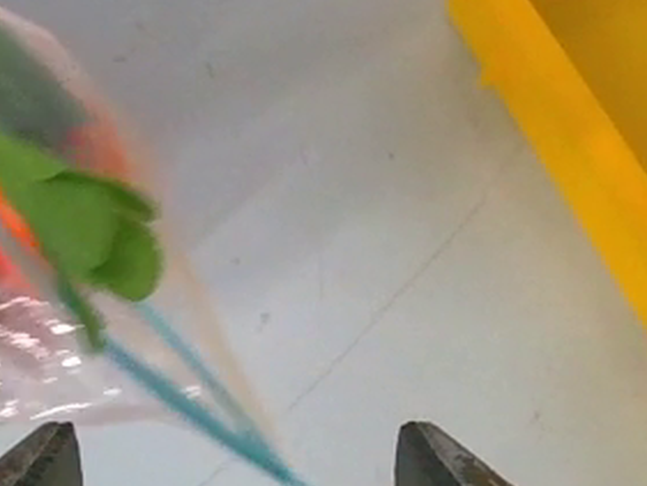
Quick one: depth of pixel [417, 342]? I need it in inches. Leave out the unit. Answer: 14.7
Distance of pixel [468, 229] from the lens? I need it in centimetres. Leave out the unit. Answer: 39.2
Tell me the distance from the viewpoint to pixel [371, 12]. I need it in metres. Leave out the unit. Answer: 0.428
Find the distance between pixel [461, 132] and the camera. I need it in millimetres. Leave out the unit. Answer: 409
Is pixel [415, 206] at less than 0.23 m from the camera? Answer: No.
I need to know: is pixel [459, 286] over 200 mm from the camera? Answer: Yes.
